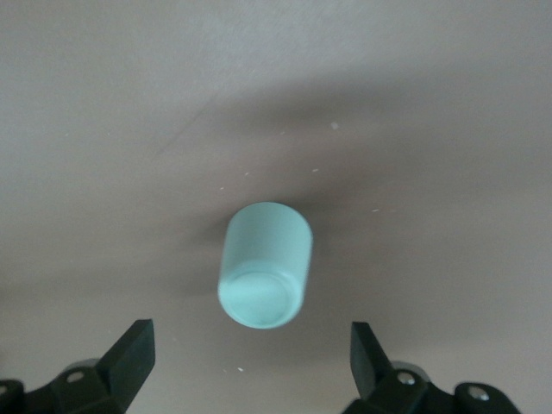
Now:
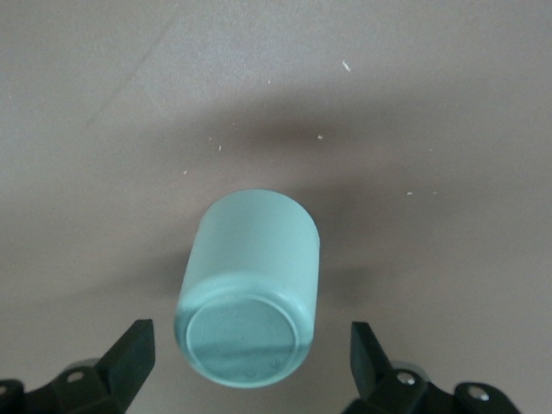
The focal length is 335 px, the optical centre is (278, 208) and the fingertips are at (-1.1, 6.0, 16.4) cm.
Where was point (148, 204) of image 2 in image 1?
[193, 208]
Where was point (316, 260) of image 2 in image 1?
[310, 255]
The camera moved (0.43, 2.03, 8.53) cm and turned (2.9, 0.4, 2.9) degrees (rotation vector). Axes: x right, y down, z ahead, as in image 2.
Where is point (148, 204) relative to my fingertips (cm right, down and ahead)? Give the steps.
In image 1: (193, 208)
Lens distortion: small
Without the rotation = (193, 208) rotated by (-2.9, -0.4, -2.9) degrees = (191, 229)
Parallax in x = 191 - 148 = 43 px
Pixels from centre = 191 - 278 = -87 px
Depth = (focal length * move right - pixels from centre * move ahead) / parallax = (335 * 0.43 - (-87) * 8.53) / 43 = (144.05 - (-742.11)) / 43 = 886.16 / 43 = 20.6 cm
Right of the camera = (x - centre x) * depth / focal length = (148 - 278) * 20.6 / 335 = -8.0 cm
Down from the camera = (y - centre y) * depth / focal length = (204 - 208) * 20.6 / 335 = -0.2 cm
Offset = (right, down, depth) - fingertips = (-8.0, -0.2, 20.6) - (-1.1, 6.0, 16.4) = (-6.9, -6.2, 4.2) cm
Would closing now pinch that exact spot? no
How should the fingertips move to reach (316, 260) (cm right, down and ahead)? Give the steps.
In image 1: (310, 255)
Lens distortion: small, but the parallax is too slight for a reliable depth
Depth by eye ~ 17.3 cm
Right of the camera = (x - centre x) * depth / focal length = (316 - 278) * 17.3 / 335 = 2.0 cm
Down from the camera = (y - centre y) * depth / focal length = (260 - 208) * 17.3 / 335 = 2.7 cm
Offset = (right, down, depth) - fingertips = (2.0, 2.7, 17.3) - (-1.1, 6.0, 16.4) = (3.1, -3.3, 0.9) cm
Would closing now pinch that exact spot? no
